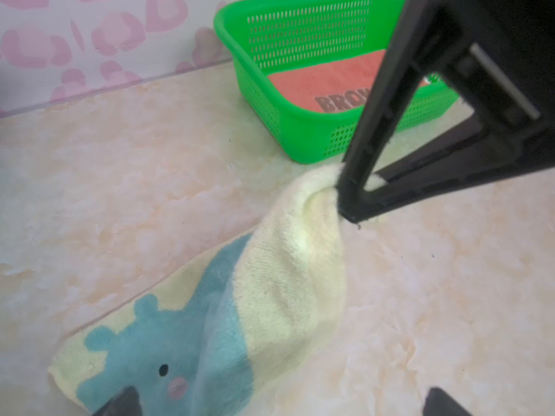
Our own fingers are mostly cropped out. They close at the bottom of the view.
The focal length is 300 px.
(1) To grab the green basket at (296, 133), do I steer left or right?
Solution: right
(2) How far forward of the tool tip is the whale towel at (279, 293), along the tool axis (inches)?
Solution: 1.9in
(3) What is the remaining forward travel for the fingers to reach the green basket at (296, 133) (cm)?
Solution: 29.9cm
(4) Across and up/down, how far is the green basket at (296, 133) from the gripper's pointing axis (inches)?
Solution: right: 0.9in, up: 1.3in
